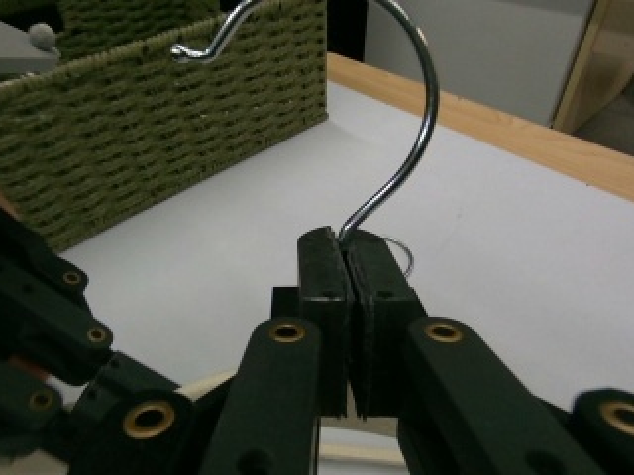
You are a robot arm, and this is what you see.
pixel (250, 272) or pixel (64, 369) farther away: pixel (250, 272)
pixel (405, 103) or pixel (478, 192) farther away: pixel (405, 103)
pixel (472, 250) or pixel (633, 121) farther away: pixel (633, 121)
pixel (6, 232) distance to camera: 5.2 inches
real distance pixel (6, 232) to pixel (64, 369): 1.8 inches
